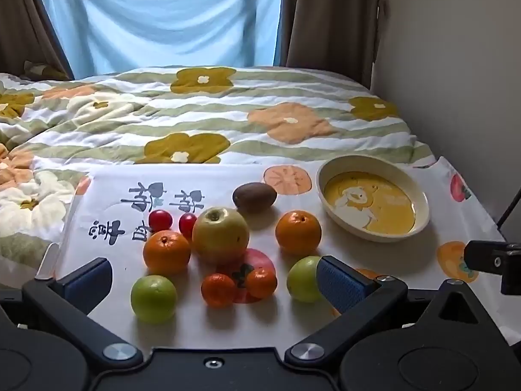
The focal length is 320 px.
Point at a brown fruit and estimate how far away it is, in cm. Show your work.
Pixel: (251, 197)
Edges: (234, 203), (275, 191)
Size in the image = √((275 − 234)² + (203 − 191)²) = 43 px
True size ≈ 6.6 cm
Depth = focal length × true size ÷ size in the image = 320 × 6.6 ÷ 43 = 49.1 cm
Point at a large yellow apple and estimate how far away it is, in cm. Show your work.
Pixel: (220, 237)
Edges: (192, 236), (249, 236)
Size in the image = 249 − 192 = 57 px
True size ≈ 7.1 cm
Depth = focal length × true size ÷ size in the image = 320 × 7.1 ÷ 57 = 39.9 cm
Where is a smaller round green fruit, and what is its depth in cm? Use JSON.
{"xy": [154, 293], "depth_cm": 32.6}
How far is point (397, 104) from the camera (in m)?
1.33
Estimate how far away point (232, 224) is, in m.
0.38
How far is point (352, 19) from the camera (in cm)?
139.0
